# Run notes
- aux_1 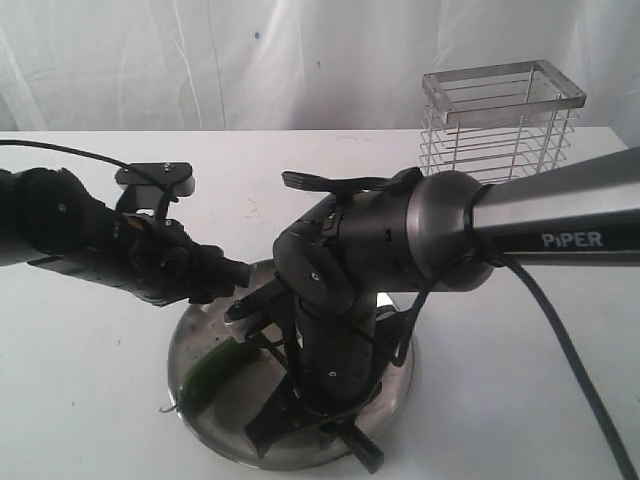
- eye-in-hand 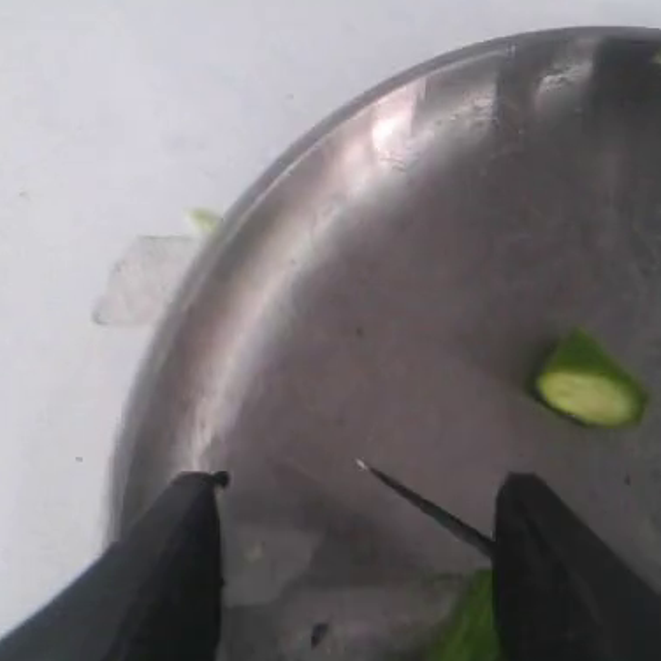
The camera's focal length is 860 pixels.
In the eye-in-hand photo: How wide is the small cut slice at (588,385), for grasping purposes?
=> 1.6 cm or so.
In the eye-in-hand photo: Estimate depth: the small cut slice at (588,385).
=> It's roughly 19.0 cm from the lens.
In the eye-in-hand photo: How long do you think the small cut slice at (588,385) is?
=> Approximately 2.4 cm.
